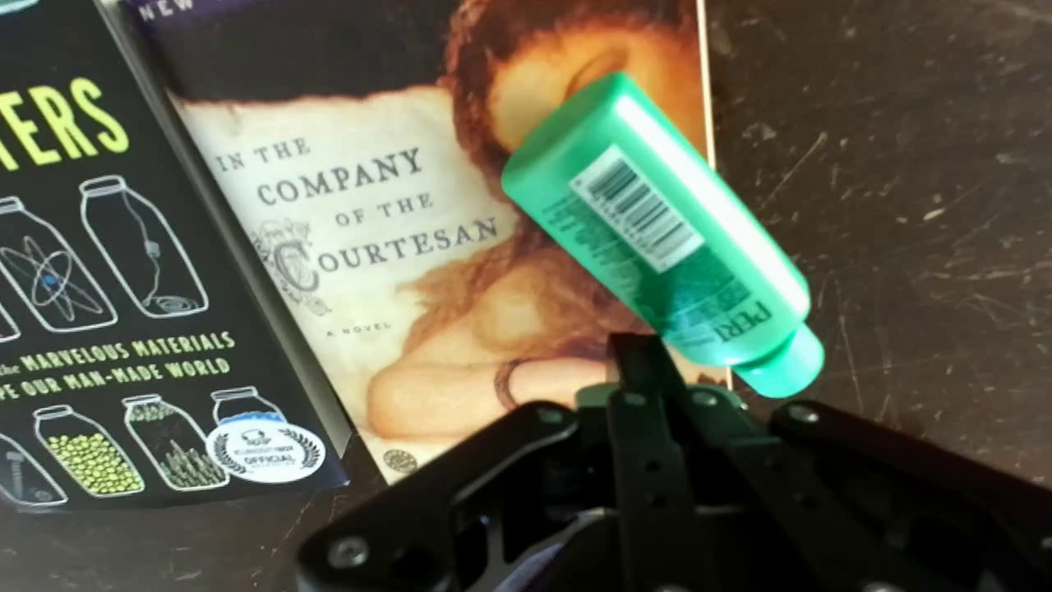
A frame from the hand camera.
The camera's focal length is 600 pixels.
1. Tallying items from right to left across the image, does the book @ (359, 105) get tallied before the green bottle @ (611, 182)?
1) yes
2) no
2) no
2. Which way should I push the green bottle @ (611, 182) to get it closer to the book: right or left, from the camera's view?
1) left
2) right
1) left
